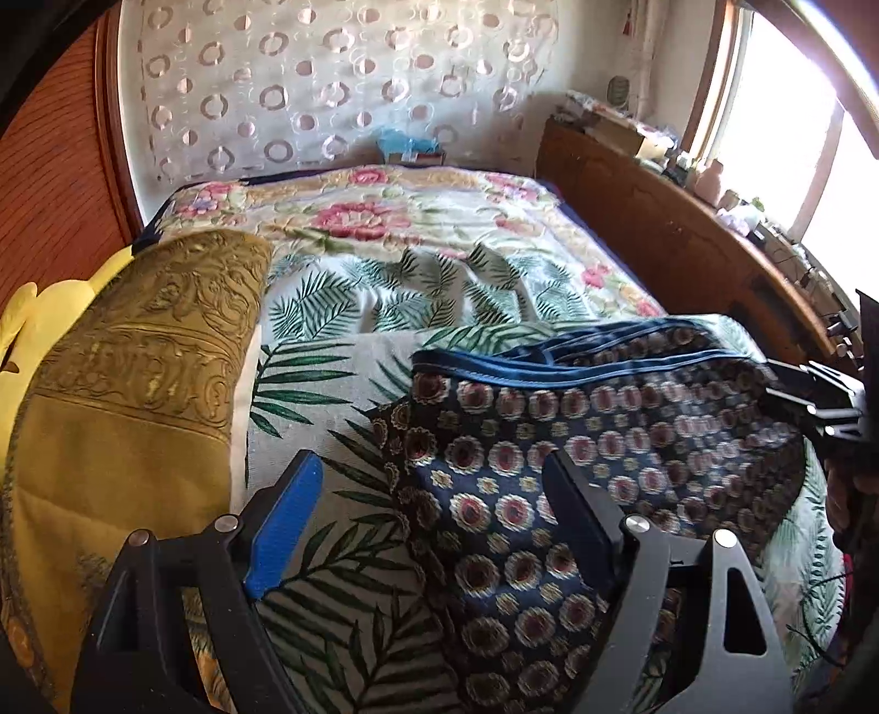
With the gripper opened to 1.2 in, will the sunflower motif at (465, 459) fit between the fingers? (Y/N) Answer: Y
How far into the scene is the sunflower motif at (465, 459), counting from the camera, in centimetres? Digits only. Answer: 13.5
